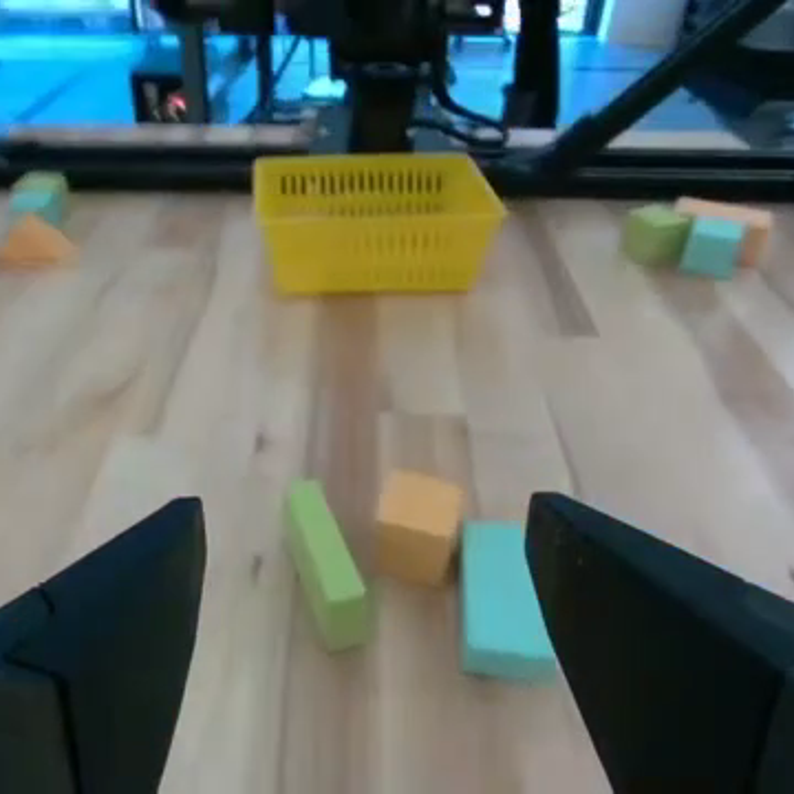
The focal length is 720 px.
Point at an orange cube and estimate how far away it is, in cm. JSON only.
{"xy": [417, 526], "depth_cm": 26.6}
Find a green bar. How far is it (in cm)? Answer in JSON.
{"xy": [325, 565], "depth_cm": 25.4}
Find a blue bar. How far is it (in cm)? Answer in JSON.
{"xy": [501, 596], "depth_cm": 25.7}
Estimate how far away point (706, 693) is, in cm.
6.6
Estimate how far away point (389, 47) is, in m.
0.523
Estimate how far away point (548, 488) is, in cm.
32.4
